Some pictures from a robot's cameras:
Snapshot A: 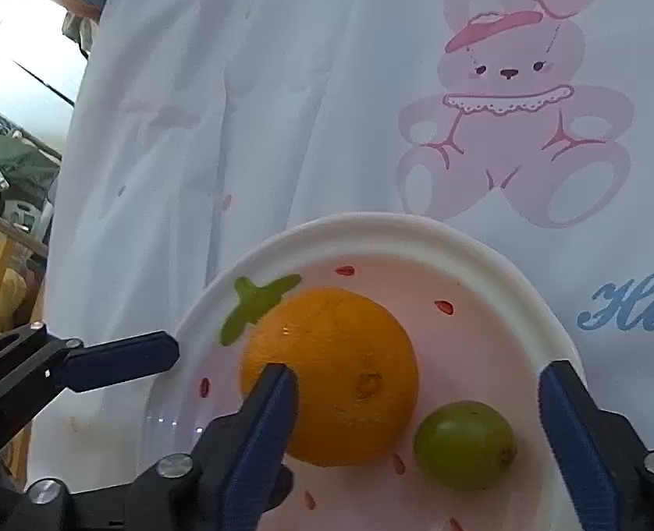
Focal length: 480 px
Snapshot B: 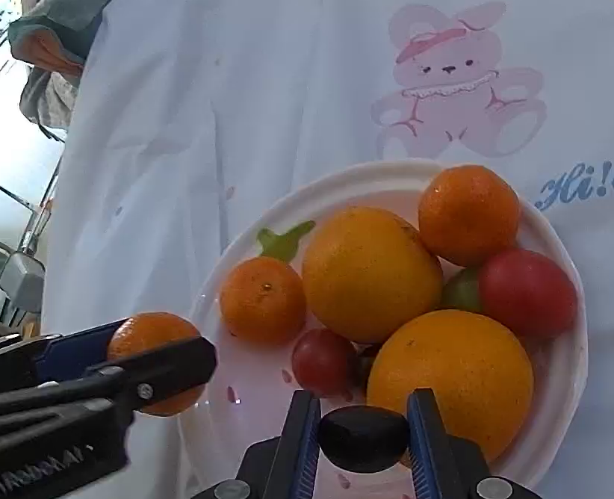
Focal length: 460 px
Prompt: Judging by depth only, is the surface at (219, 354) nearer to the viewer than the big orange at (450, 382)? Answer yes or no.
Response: No

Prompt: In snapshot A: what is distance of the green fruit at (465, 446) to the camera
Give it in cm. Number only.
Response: 13.6

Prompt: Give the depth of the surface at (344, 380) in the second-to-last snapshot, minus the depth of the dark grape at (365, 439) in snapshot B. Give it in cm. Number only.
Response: 3.8

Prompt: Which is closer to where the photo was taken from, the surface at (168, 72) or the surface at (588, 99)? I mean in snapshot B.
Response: surface at (588, 99)

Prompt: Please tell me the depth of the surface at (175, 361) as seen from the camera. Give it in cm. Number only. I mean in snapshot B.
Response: 15.6

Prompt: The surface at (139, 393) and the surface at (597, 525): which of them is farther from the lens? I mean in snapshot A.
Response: surface at (139, 393)

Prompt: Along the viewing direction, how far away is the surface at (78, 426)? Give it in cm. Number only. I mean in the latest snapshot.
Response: 9.7

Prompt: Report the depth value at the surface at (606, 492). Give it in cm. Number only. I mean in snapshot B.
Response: 12.1

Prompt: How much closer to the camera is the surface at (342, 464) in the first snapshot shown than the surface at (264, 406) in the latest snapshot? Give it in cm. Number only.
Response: 7.4

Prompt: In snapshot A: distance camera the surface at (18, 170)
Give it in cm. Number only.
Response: 186.5

